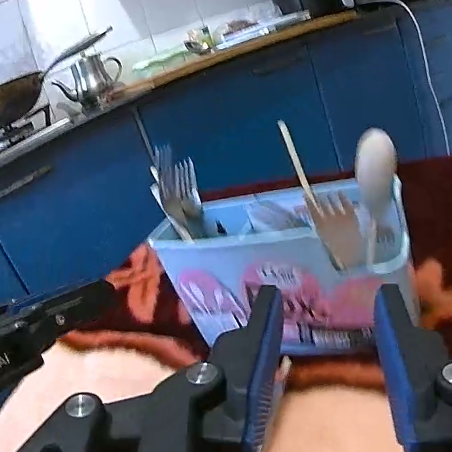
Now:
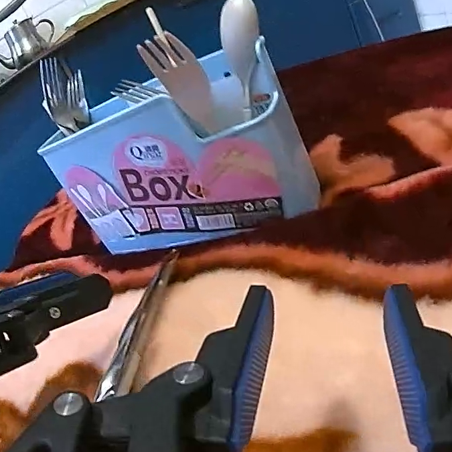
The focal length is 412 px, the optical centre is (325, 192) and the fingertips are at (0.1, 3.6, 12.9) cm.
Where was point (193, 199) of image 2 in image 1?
[316, 319]
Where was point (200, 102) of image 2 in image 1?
[348, 245]
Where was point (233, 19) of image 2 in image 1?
[373, 159]
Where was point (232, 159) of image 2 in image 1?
[362, 292]
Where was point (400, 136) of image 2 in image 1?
out of view
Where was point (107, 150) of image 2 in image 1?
[237, 265]
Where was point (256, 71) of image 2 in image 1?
[386, 208]
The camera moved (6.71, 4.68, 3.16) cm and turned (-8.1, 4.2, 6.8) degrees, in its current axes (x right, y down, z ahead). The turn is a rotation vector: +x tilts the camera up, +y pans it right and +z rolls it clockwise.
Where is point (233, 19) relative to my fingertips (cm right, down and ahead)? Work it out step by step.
Match in image 1: (373, 159)
Lens distortion: too large to triangulate
Depth by eye ≈ 24.5 cm
Right of the camera ≈ -5.9 cm
Down from the camera ≈ -11.2 cm
From the fingertips = (right, down, depth) - fingertips = (-5.9, -11.2, 24.5) - (0.1, 3.6, 12.9) = (-6.0, -14.8, 11.6) cm
Between the fingers? no
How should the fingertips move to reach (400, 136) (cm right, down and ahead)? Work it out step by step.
Match in image 1: out of view, so can't triangulate
Depth by eye ≈ 29.9 cm
Right of the camera ≈ 5.6 cm
Down from the camera ≈ -4.2 cm
From the fingertips = (right, down, depth) - fingertips = (5.6, -4.2, 29.9) - (0.1, 3.6, 12.9) = (5.5, -7.8, 17.0) cm
Between the fingers? no
